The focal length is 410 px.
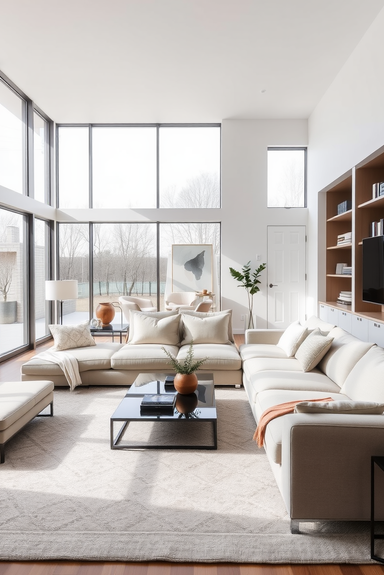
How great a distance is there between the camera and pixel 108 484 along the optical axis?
2.47 m

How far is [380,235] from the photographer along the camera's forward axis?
4382 mm

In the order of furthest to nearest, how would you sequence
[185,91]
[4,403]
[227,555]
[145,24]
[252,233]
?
1. [252,233]
2. [185,91]
3. [145,24]
4. [4,403]
5. [227,555]

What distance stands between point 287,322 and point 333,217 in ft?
7.47

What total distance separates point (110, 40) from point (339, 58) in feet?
9.46

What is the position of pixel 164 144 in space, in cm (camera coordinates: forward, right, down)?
(787, -54, -274)

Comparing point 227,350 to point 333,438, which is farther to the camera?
point 227,350

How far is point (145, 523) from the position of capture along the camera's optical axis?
2.07 m

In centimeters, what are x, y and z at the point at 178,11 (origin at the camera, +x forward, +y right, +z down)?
(431, -14, -289)

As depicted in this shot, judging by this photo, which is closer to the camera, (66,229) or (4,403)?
(4,403)

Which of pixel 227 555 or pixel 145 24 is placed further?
pixel 145 24

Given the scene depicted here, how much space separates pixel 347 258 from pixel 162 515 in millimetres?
5371

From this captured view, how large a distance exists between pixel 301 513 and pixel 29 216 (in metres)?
6.10

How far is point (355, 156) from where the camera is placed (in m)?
4.86

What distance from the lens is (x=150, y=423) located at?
3512 millimetres

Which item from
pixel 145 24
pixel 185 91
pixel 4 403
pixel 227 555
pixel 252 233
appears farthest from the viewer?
pixel 252 233

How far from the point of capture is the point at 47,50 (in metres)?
5.08

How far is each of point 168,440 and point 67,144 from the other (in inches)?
260

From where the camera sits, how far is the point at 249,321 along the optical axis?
25.1 ft

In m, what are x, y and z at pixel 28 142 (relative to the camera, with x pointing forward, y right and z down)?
(6.59, -2.64, -2.34)

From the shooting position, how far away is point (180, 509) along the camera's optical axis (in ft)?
7.22

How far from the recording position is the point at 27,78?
5.83 meters

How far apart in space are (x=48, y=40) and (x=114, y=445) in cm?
463
